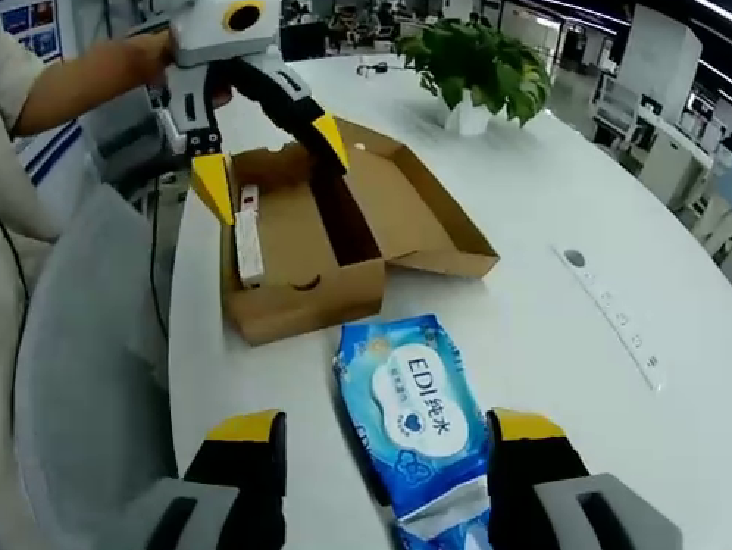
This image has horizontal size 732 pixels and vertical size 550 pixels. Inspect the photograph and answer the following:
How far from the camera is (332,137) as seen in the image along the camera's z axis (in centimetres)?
21.9

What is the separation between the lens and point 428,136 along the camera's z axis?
2.210 feet

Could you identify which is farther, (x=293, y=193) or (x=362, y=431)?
(x=293, y=193)

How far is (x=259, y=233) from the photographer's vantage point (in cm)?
43.9

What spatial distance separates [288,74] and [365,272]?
19.0 cm

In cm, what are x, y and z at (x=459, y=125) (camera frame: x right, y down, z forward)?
(22.3, -36.7, 67.2)

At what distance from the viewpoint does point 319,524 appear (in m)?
0.21

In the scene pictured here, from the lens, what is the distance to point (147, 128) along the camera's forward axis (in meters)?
1.53

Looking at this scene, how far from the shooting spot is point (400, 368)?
0.27m

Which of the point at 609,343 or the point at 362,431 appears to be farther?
the point at 609,343

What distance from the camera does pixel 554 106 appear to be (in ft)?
11.03

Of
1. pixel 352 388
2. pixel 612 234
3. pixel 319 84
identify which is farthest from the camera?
pixel 319 84

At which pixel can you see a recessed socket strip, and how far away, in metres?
(616, 316), 0.342 metres

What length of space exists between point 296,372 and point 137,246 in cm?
29.8

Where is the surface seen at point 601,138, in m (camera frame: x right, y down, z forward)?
(2.526, -1.501, 2.397)

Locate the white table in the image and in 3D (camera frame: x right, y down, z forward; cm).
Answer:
[604, 225], at (47.5, -10.1, 48.0)

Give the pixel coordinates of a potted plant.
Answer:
[474,66]

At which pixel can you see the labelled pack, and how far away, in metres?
(415, 405), 0.247 metres

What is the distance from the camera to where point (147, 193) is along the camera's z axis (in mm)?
1682

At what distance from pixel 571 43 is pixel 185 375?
6855 mm

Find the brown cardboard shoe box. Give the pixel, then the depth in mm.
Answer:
[310, 233], 440 mm

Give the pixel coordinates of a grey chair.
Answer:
(90,358)

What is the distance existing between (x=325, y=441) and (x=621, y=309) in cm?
44.6
